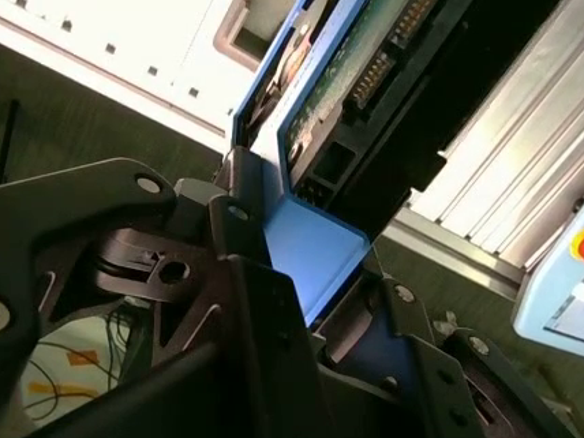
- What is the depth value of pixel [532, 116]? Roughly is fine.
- 522 mm
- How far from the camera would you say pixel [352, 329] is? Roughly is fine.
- 130 mm
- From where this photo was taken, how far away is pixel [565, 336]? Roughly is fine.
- 602 mm
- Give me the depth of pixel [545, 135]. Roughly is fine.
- 532 mm
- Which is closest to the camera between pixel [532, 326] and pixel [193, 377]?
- Pixel [193, 377]
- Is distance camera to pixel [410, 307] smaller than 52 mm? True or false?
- False
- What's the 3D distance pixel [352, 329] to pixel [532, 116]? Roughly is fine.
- 459 mm
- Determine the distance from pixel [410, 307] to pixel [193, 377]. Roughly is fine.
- 63 mm
